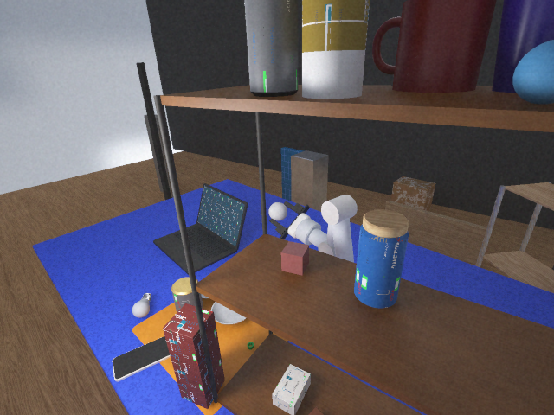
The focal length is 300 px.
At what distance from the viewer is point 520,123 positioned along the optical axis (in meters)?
0.189

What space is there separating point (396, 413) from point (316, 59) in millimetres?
669

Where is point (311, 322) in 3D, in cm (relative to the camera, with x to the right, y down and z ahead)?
(4.9, 16.4, 42.9)

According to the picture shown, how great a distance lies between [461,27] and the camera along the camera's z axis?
0.903ft

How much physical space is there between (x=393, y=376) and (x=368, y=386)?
1.186ft

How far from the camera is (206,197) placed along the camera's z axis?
4.275 feet

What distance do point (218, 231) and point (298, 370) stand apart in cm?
69.8

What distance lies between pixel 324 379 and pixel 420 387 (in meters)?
0.380

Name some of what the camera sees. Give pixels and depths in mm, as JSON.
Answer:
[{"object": "mug", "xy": [437, 45], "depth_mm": 286}, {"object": "box", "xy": [193, 354], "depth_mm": 561}, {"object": "laptop", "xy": [209, 231], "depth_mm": 1284}, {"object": "ball", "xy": [278, 211], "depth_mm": 877}]

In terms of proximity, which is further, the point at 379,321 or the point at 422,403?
the point at 379,321

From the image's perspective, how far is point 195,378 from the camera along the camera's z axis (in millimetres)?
595

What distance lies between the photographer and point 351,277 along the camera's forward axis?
0.515 metres

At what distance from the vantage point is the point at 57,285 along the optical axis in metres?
1.010

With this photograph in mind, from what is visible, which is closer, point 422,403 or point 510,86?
point 510,86

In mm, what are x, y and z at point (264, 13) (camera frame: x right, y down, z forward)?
(-12, -182, 281)

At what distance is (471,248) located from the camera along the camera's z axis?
2070 millimetres

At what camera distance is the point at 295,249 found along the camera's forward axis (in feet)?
1.731
